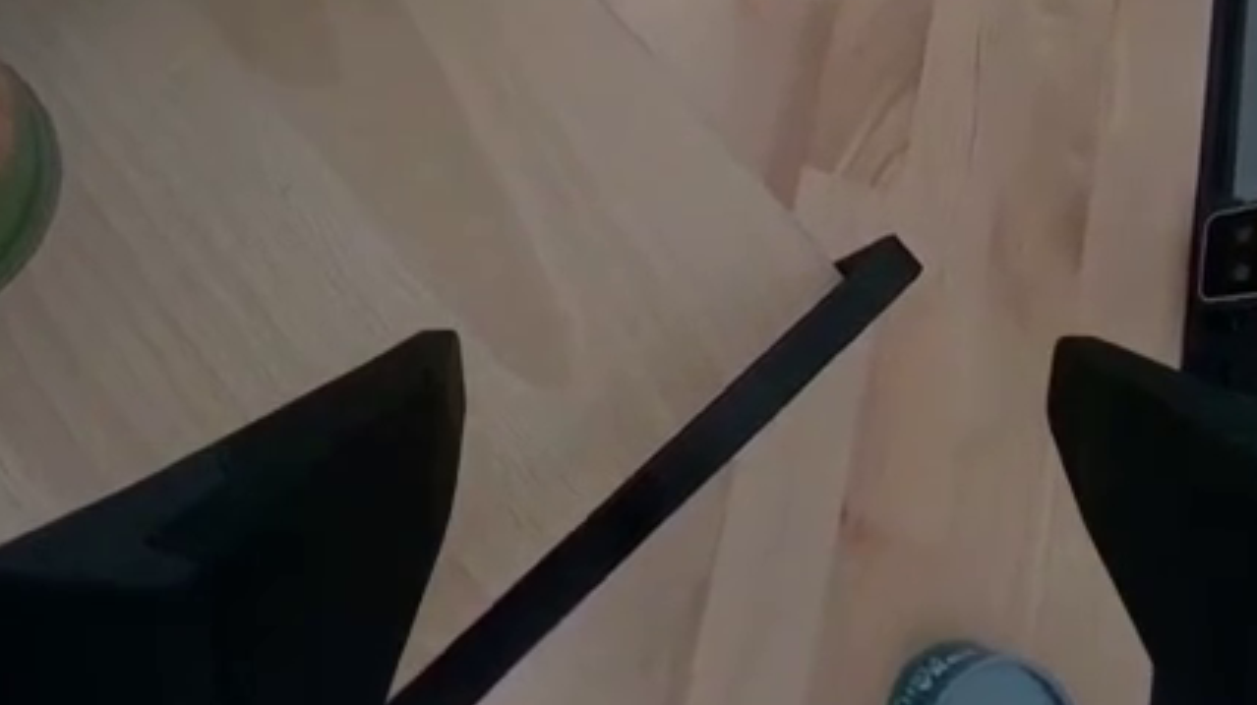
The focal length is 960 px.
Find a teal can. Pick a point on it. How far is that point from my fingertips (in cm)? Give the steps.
Where the fingertips would meet: pixel (777, 388), depth ≈ 11.0 cm
Teal can: pixel (972, 697), depth ≈ 34.9 cm
Forward = object depth - fingertip depth = 34.9 - 11.0 = 23.9 cm
Right of the fingertips ≈ 9.4 cm
Down from the fingertips ≈ 15.6 cm
Straight-line distance = √(forward² + right² + down²) = √(23.9² + 9.4² + 15.6²) = 30.0 cm
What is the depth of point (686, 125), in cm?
24.4
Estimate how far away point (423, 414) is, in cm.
9.1
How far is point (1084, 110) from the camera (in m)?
0.46
